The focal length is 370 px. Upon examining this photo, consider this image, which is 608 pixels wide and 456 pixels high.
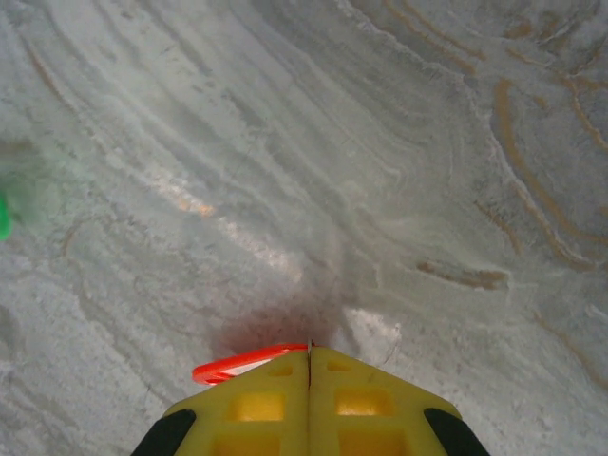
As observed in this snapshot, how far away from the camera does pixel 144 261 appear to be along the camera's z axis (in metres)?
0.124

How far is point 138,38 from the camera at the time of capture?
0.339 ft

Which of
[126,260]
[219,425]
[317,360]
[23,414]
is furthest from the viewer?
[23,414]

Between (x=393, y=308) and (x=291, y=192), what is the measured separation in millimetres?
45

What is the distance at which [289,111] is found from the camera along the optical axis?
0.328 feet

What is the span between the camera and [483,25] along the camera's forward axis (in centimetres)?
8.5

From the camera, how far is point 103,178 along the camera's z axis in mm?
119

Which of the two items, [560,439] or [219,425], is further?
[560,439]

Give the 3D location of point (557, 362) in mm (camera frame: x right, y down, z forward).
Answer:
(71, 38, 103)

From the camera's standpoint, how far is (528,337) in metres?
0.103

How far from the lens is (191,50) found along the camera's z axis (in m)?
0.101

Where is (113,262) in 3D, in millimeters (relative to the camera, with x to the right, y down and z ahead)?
(-66, 12, 127)

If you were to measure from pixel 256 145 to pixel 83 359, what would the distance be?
112mm

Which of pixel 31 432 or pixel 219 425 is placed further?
pixel 31 432

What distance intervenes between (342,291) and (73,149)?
9.7 cm

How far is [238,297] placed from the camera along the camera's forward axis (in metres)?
0.120

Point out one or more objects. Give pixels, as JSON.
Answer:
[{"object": "small red-headed key", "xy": [249, 364]}]

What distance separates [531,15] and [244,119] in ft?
0.239
